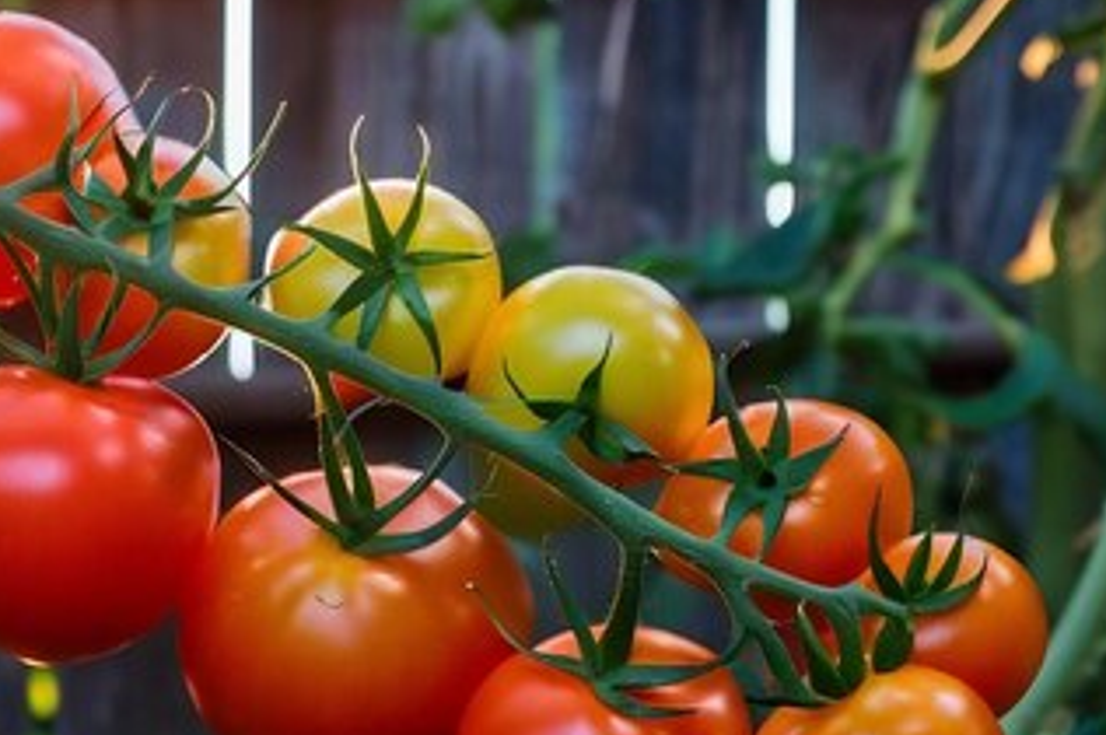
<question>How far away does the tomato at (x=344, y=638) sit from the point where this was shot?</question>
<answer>The depth of the tomato at (x=344, y=638) is 0.497 m.</answer>
